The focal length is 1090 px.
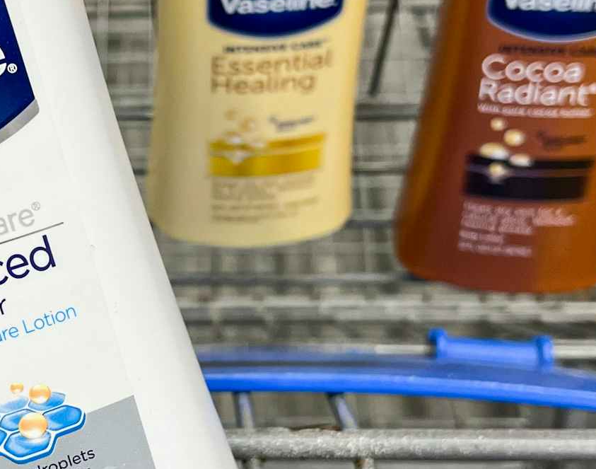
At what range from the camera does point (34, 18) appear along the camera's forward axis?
35 centimetres

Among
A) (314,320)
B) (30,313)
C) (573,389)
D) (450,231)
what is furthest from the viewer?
(314,320)

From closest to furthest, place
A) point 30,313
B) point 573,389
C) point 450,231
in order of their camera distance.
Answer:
1. point 30,313
2. point 573,389
3. point 450,231

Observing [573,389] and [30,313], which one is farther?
[573,389]

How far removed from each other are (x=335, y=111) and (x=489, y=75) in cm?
7

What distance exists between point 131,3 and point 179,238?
22cm

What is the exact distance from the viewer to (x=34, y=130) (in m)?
0.35

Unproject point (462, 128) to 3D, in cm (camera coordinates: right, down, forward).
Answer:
(7, -5, 50)

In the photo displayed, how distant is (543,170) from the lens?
0.51m

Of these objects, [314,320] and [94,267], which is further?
[314,320]

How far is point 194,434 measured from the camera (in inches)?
15.3

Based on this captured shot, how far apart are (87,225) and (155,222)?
7.6 inches

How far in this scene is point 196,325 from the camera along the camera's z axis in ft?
2.17

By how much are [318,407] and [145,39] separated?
29 centimetres

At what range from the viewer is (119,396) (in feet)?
1.22

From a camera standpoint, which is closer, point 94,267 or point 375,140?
point 94,267

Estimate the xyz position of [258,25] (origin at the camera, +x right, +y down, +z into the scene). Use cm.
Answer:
(-2, -9, 46)

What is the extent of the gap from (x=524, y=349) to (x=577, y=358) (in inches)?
3.0

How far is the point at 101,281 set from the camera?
363mm

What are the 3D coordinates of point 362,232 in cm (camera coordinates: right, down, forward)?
(4, 0, 75)

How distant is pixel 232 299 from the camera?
0.62 metres

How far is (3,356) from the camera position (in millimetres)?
352

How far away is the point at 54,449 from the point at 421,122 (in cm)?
25
